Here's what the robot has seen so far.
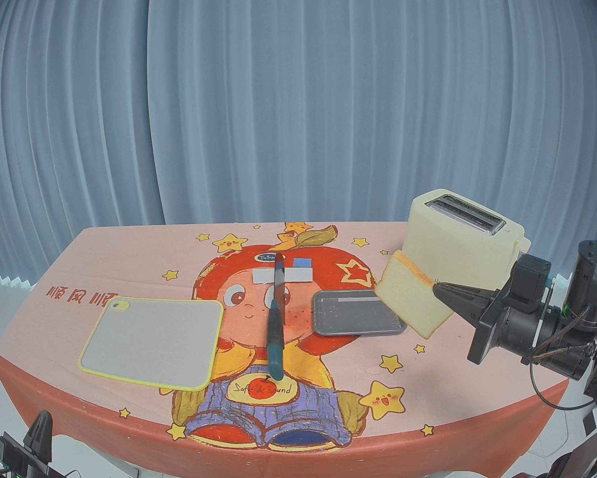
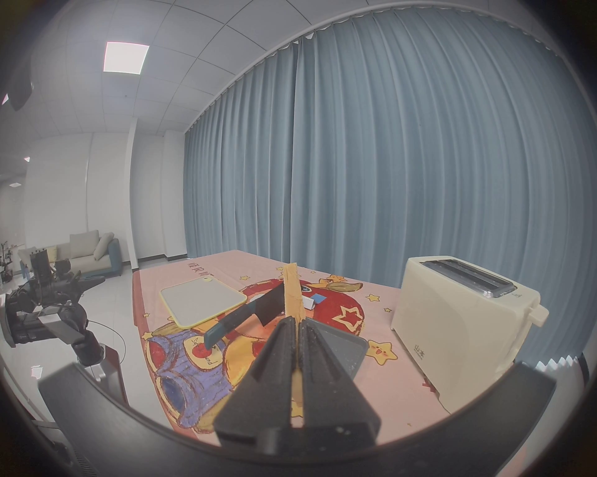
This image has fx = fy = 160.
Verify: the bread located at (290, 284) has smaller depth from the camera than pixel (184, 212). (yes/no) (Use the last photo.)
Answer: Yes.
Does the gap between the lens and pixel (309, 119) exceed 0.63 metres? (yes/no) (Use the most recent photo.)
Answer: Yes.
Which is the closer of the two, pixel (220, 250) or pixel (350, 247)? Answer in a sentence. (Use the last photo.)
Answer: Of pixel (350, 247) and pixel (220, 250), the one nearer the lens is pixel (350, 247).
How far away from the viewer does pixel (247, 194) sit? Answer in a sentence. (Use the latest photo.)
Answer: The depth of pixel (247, 194) is 1.64 metres.
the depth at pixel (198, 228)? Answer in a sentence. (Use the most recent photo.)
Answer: The depth of pixel (198, 228) is 2.55 metres.
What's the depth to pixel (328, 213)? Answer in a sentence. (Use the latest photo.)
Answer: The estimated depth of pixel (328, 213) from the camera is 1.15 metres.
